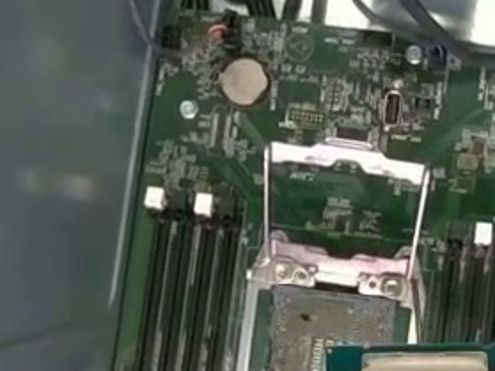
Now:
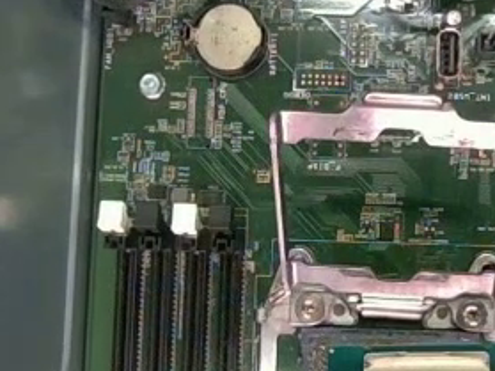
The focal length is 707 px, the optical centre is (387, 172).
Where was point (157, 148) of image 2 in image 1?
[187, 152]
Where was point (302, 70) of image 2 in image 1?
[293, 108]
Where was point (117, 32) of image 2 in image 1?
[168, 69]
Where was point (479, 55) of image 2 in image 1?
[416, 110]
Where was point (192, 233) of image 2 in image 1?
[207, 214]
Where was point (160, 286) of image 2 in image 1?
[181, 248]
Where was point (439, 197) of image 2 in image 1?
[378, 206]
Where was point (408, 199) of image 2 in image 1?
[357, 205]
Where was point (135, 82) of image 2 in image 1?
[177, 105]
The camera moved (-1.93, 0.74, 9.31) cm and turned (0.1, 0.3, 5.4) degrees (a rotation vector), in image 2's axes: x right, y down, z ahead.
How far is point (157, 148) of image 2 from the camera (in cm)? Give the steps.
In image 1: (187, 152)
Lens distortion: small
Corrected for the turn = (187, 152) rotated by (-0.1, -0.3, -5.4) degrees = (182, 172)
Parallax in x = 182 - 157 = 25 px
Pixels from centre = 182 - 387 = -205 px
Depth = (focal length * move right - pixels from centre * move ahead) / parallax = (707 * (-1.93) - (-205) * 9.31) / 25 = (-1364.51 - (-1908.55)) / 25 = 544.04 / 25 = 21.8 cm
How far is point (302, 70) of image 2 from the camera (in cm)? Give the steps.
In image 1: (293, 108)
Lens distortion: small
Corrected for the turn = (293, 108) rotated by (-0.1, -0.3, -5.4) degrees = (284, 119)
Parallax in y = 119 - 70 = 49 px
Pixels from centre = 119 - 172 = -53 px
Depth = (focal length * move down - pixels from centre * move ahead) / parallax = (707 * 0.74 - (-53) * 9.31) / 49 = (523.18 - (-493.43)) / 49 = 1016.61 / 49 = 20.7 cm
